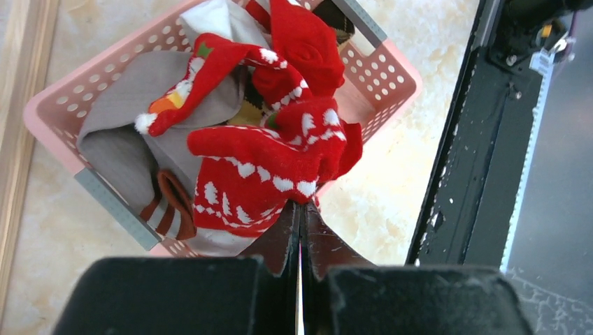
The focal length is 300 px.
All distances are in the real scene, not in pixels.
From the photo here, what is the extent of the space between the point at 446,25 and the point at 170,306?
0.515m

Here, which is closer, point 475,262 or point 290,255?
point 290,255

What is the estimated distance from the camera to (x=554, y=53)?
0.473 metres

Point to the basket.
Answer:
[391,66]

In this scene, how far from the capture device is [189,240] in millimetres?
273

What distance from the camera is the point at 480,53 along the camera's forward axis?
0.441m

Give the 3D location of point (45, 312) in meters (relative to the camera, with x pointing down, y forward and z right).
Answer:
(0.134, 0.276, -0.236)

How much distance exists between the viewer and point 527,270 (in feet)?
1.308

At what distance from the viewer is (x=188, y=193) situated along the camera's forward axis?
26.5 centimetres

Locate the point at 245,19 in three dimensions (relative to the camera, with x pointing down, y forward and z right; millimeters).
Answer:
(-149, 301, -56)

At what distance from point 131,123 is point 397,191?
0.300 m

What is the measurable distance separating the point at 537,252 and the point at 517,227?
4.6 cm

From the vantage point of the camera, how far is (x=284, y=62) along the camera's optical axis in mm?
215

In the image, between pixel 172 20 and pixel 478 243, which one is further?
pixel 478 243

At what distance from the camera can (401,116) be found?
1.300 feet

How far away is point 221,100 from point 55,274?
0.229 m

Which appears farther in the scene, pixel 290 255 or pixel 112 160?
pixel 112 160

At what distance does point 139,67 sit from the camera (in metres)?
0.262
